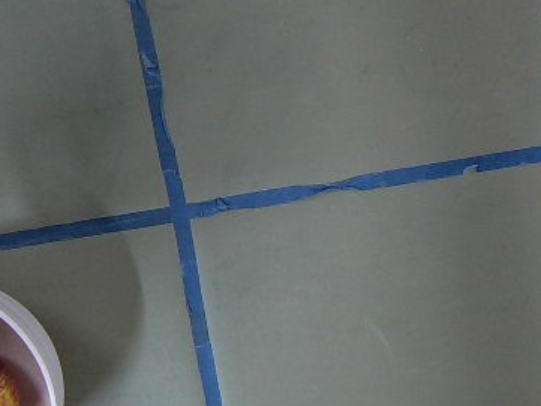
The camera is separated from the spot at x=93, y=11 by forty centimetres.
The camera is separated from the spot at x=48, y=5 by forty centimetres.
The camera is separated from the spot at x=260, y=324 by forty-three centimetres.
The camera is separated from the spot at x=239, y=128 by forty-one centimetres.
The camera is separated from the spot at x=17, y=256 by forty-three centimetres.
The camera is separated from the spot at x=456, y=244 by forty-two centimetres.
The camera depth at the spot at x=69, y=400 is forty-four centimetres.
The actual distance between the spot at x=48, y=5 and the spot at x=17, y=256 is close to fifteen centimetres.
